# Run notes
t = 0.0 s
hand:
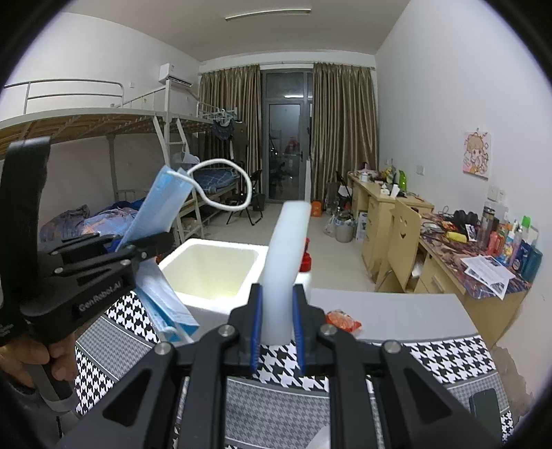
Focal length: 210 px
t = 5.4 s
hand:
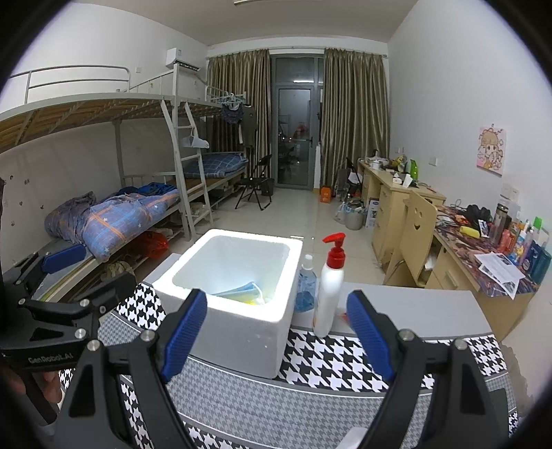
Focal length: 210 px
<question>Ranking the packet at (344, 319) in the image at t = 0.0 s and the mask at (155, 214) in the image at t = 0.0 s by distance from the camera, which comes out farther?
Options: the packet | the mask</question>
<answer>the packet</answer>
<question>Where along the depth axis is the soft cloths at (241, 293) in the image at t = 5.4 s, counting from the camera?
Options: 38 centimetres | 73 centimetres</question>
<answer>38 centimetres</answer>
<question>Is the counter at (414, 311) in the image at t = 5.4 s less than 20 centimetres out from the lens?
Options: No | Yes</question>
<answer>No</answer>
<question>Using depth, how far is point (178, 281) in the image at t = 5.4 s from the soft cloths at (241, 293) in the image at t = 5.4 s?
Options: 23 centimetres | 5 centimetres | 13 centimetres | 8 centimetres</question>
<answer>13 centimetres</answer>
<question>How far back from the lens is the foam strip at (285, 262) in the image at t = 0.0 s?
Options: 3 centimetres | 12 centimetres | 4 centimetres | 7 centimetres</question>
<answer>12 centimetres</answer>
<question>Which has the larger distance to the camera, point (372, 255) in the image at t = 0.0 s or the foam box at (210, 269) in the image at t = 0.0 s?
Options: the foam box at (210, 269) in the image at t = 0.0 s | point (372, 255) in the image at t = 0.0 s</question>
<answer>point (372, 255) in the image at t = 0.0 s</answer>
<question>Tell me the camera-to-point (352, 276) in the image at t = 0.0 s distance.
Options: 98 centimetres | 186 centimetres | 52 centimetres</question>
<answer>186 centimetres</answer>
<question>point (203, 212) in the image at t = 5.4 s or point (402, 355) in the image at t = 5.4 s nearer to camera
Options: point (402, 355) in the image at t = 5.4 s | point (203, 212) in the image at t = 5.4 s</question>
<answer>point (402, 355) in the image at t = 5.4 s</answer>
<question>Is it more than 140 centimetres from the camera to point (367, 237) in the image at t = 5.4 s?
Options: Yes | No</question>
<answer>Yes</answer>
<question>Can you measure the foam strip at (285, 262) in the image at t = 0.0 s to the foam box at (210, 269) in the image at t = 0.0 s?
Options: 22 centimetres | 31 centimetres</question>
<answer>31 centimetres</answer>
